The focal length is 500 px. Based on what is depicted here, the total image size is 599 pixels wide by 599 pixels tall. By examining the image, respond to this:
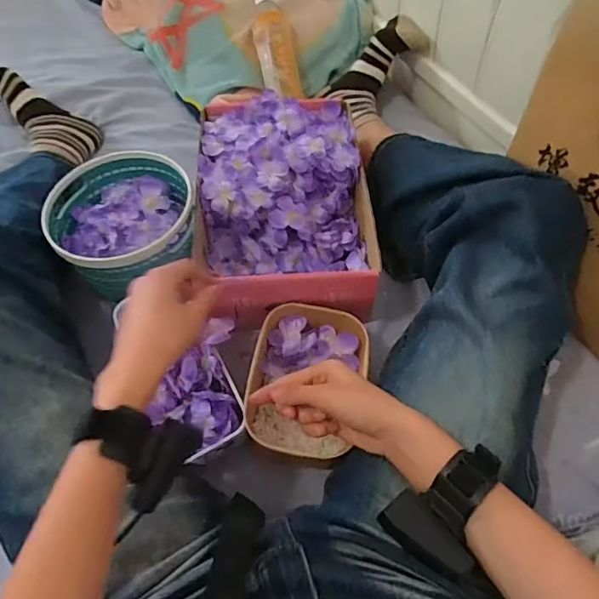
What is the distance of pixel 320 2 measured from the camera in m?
0.850

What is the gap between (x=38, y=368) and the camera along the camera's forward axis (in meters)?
0.459

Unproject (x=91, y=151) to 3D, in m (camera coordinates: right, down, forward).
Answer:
(-0.345, -0.246, 0.821)

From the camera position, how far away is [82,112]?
846mm

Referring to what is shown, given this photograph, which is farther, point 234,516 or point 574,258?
point 574,258

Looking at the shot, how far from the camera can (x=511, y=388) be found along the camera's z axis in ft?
1.474

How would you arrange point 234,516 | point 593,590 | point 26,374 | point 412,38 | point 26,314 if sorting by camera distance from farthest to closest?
point 412,38, point 26,314, point 26,374, point 234,516, point 593,590

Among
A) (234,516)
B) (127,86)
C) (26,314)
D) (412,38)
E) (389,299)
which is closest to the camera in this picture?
(234,516)

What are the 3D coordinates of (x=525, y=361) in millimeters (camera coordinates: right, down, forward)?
(212, 58, 465)

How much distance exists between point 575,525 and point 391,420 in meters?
0.241

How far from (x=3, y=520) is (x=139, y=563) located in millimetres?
127

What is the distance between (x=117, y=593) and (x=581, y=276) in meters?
0.540

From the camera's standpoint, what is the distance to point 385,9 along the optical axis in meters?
0.830

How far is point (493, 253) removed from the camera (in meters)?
0.505

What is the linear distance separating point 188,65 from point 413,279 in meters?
0.602

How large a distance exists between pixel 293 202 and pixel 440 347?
275mm

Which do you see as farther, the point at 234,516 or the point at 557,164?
the point at 557,164

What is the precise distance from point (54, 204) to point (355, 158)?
1.245ft

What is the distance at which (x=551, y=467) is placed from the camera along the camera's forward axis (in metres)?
0.522

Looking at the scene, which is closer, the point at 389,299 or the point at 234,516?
the point at 234,516

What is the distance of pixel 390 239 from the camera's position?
2.165 ft

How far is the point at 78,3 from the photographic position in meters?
1.118

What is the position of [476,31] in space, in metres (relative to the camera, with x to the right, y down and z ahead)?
(0.241, -0.366, 0.675)
